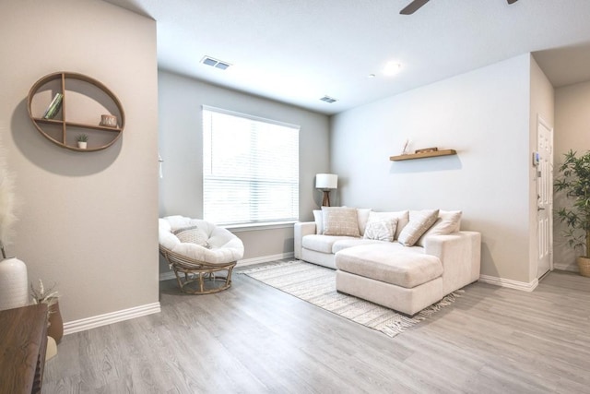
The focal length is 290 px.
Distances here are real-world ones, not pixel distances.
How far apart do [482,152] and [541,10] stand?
157cm

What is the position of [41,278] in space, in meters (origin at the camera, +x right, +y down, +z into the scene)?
(-1.91, 0.61, 2.16)

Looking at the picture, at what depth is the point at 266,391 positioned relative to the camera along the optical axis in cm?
161

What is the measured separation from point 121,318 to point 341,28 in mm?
3303

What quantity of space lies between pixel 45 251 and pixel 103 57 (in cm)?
162

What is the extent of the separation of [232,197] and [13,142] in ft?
8.44

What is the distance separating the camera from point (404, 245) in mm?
3557

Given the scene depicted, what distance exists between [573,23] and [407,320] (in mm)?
3112

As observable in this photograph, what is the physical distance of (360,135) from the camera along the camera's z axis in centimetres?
511

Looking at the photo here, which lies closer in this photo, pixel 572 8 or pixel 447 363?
pixel 447 363

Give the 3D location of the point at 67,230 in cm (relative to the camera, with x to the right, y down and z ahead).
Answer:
(-178, 26, 226)

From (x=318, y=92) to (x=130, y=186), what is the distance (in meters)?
3.08

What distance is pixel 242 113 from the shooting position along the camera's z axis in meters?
4.46

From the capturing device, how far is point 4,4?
6.70 feet

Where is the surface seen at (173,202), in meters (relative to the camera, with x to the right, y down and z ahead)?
(-1.60, 0.07, 3.78)

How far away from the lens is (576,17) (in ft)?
8.41

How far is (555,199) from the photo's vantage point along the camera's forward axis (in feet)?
14.0

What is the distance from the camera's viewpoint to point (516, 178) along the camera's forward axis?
3326mm

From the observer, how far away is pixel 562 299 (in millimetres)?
2988

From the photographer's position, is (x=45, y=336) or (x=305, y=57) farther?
(x=305, y=57)

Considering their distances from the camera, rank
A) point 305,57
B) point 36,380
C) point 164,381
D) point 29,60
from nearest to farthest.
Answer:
point 36,380 < point 164,381 < point 29,60 < point 305,57

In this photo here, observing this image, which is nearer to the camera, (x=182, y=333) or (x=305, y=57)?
(x=182, y=333)

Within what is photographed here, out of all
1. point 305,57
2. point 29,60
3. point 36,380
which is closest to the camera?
point 36,380
